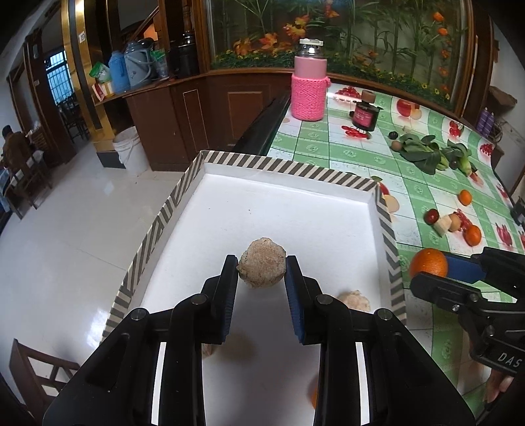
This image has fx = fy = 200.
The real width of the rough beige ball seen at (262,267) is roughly 3 centimeters.
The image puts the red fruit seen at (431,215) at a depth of 21 centimeters.
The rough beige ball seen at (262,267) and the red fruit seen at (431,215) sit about 26 centimeters from each other.
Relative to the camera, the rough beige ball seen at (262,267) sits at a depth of 11 centimeters.
